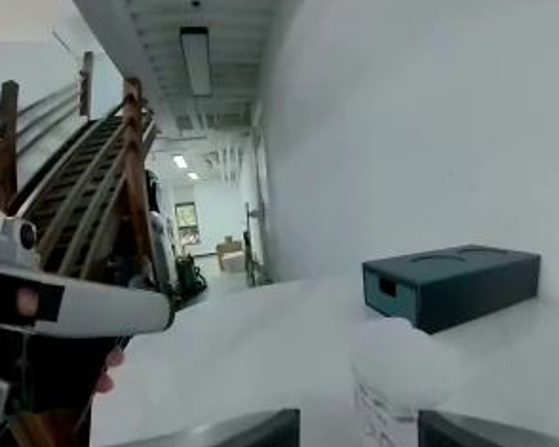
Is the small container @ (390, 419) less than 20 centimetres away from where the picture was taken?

Yes.

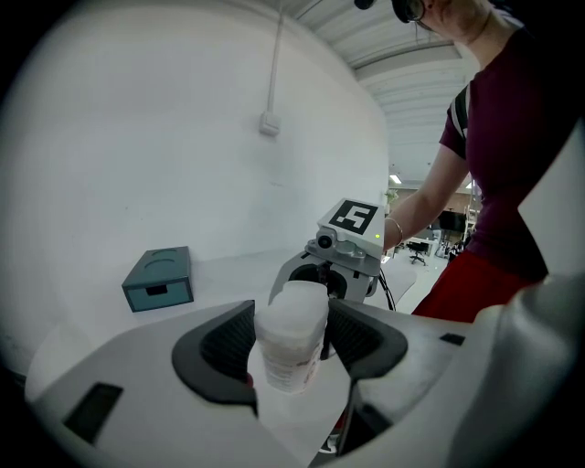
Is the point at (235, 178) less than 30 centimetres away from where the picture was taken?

No.

